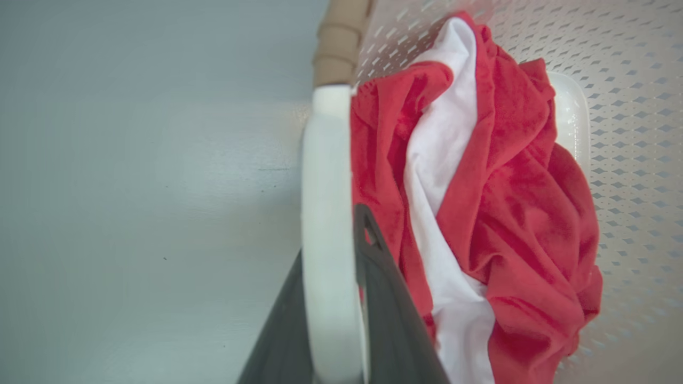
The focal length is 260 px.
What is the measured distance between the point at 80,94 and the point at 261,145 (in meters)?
0.12

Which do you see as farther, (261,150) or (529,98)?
(261,150)

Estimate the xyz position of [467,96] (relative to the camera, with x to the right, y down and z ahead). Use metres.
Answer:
(0.062, -0.053, 0.127)

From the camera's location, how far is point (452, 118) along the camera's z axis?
12.7 centimetres

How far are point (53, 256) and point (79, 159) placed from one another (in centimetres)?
7.0

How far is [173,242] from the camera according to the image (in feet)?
0.59

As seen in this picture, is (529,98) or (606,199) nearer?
(529,98)

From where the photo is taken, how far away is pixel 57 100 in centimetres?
16.2

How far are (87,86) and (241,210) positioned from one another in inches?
5.15

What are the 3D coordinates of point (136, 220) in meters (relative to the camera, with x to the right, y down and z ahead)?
(-0.144, 0.012, 0.177)

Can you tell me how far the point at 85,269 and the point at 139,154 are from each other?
0.296 ft

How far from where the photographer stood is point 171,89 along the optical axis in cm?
17.7

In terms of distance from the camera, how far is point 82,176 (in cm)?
17.1

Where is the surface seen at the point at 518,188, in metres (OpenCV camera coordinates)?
(0.098, -0.009, 0.143)

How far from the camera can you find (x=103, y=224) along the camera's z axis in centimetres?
17.3

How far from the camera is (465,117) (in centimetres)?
12.9

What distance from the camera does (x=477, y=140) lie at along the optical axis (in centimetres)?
12.9

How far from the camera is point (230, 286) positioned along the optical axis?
0.19 m

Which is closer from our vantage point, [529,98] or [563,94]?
[529,98]

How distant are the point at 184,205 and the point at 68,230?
8.1 cm

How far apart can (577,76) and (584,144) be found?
0.204 feet
